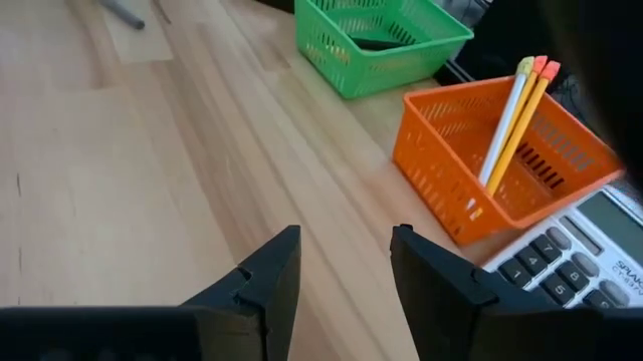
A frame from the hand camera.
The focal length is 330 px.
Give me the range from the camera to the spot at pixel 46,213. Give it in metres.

0.177 m.

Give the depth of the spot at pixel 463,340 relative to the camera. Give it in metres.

0.065 m.

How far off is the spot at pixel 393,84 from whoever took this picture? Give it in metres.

0.317 m.

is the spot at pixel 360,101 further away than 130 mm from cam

Yes.

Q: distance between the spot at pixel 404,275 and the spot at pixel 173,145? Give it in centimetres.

18.8 cm.

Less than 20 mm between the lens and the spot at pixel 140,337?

No.

